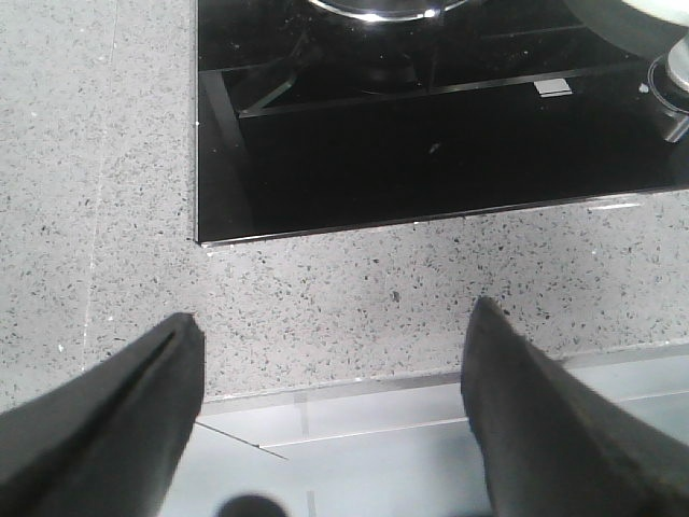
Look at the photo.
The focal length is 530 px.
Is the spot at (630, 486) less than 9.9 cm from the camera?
Yes.
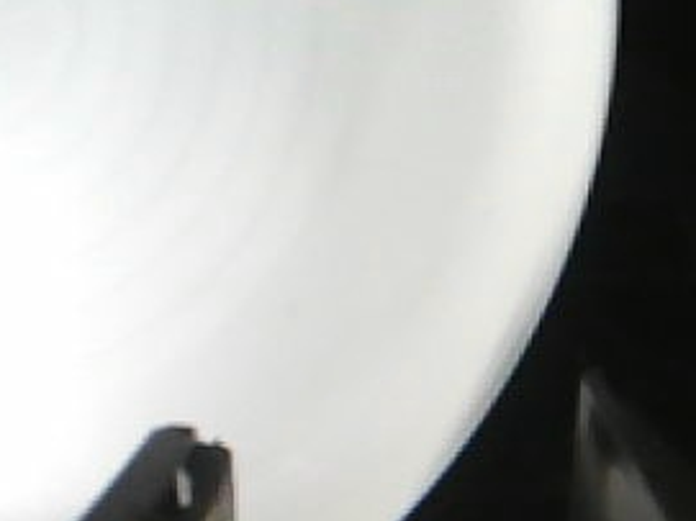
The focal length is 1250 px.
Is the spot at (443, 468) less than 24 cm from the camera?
Yes.
